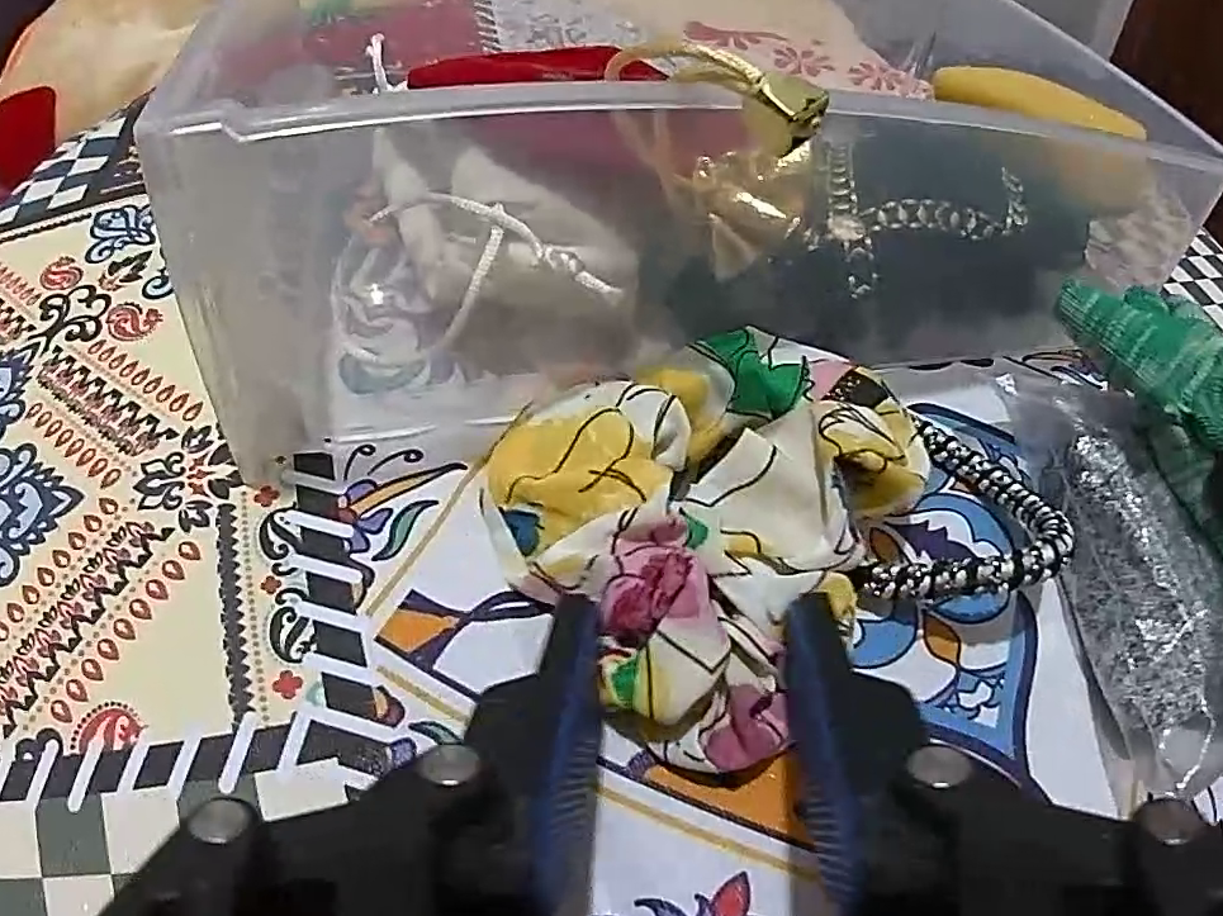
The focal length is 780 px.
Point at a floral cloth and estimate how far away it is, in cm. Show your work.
Pixel: (700, 493)
Edges: (508, 430), (852, 612)
Apparent size = sqrt((852 - 508)**2 + (612 - 430)**2) = 389 px
True size ~ 6.9 cm
Depth = focal length * true size / apparent size = 780 * 6.9 / 389 = 13.8 cm
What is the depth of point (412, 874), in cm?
6.1
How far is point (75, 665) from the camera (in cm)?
10.1
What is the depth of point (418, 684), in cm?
11.8
